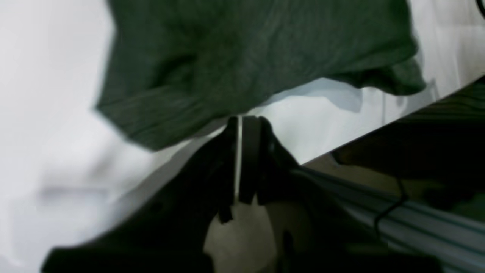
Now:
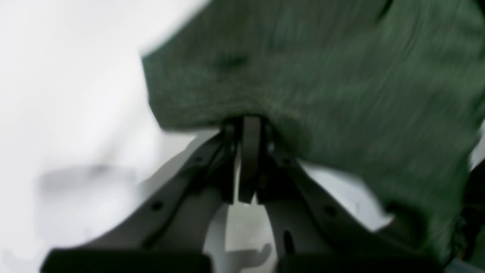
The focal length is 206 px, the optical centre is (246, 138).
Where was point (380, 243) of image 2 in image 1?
on the gripper
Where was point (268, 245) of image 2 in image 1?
hidden
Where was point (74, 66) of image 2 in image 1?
out of view
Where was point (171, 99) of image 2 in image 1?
moved
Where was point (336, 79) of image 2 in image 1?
out of view
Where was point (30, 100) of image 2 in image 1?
out of view
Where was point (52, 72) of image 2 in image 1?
out of view
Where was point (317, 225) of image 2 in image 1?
on the gripper
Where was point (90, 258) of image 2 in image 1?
on the gripper
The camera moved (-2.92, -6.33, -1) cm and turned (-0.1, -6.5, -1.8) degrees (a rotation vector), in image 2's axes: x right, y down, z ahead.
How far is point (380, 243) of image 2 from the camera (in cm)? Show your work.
In image 1: it moves with the camera, so can't triangulate
Depth ≈ 5.3 cm
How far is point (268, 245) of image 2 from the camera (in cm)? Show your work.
In image 1: hidden, so can't triangulate
Depth ≈ 15.5 cm
